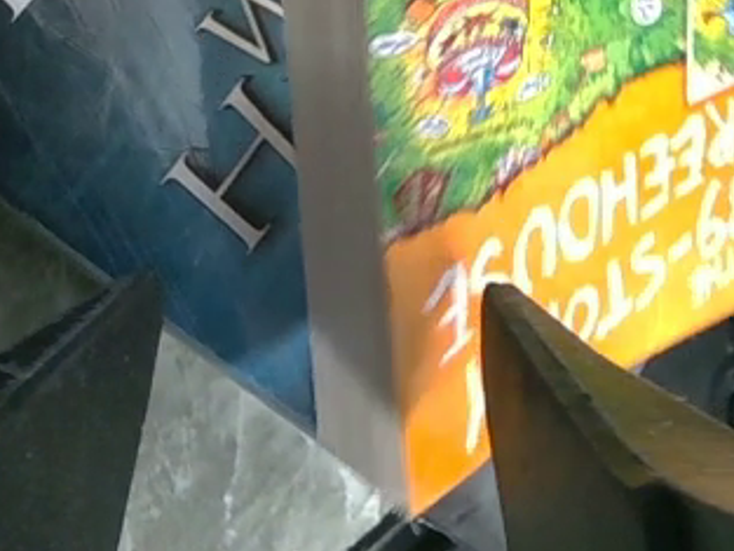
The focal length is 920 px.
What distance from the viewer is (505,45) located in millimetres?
150

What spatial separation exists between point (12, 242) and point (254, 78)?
0.052m

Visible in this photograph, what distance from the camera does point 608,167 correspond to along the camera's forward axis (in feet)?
0.561

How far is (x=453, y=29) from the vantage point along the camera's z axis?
143mm

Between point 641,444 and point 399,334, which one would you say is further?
point 399,334

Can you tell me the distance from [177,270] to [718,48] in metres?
0.118

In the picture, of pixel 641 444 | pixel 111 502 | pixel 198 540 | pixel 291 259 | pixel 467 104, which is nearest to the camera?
pixel 641 444

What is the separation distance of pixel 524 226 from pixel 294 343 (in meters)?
0.051

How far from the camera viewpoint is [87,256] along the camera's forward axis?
147mm

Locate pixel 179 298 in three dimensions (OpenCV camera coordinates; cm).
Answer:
(-3.3, 0.4, 16.0)

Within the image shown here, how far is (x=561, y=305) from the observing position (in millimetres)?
167

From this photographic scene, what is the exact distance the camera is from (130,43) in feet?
0.458

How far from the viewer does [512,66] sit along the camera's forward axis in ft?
0.501

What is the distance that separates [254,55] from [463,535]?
139mm

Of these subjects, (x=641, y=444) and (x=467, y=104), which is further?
(x=467, y=104)

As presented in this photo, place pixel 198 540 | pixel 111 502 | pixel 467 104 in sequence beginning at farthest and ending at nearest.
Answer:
pixel 198 540 > pixel 467 104 > pixel 111 502

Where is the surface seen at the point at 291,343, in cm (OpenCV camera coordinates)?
(-1.5, 1.3, 18.0)

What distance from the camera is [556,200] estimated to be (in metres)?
0.163

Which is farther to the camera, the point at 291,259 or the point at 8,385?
the point at 291,259

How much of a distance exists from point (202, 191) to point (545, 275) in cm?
6.1

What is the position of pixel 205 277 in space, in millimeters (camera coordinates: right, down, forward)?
(-28, 0, 162)

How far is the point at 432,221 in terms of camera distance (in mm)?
145

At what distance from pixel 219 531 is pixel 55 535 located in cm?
11.2
